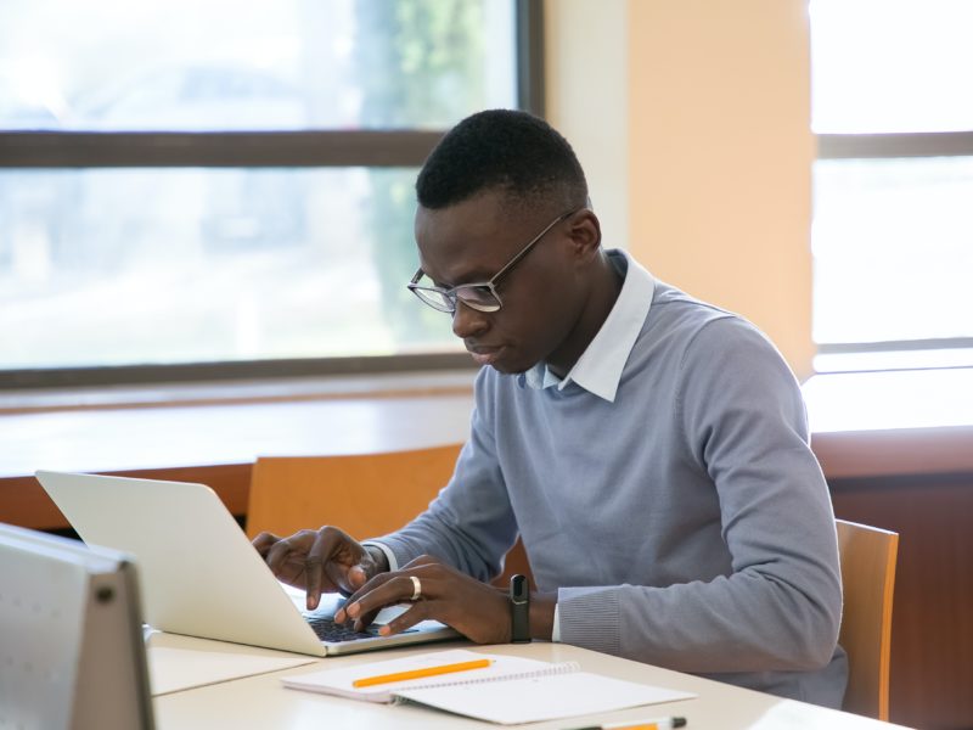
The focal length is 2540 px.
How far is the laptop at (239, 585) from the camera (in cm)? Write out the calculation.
Opposite edges: (38, 474), (453, 635)
Real size ≈ 36.9 cm
Size in pixels = √((453 - 38)² + (635 - 474)²) = 445 px
Depth = focal length × real size / size in pixels = 2540 × 36.9 / 445 = 210.6 cm
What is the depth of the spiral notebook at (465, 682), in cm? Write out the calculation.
Opposite edges: (286, 680), (690, 698)
Real size ≈ 30.6 cm
Size in pixels = √((690 - 286)² + (698 - 680)²) = 404 px
Depth = focal length × real size / size in pixels = 2540 × 30.6 / 404 = 192.4 cm
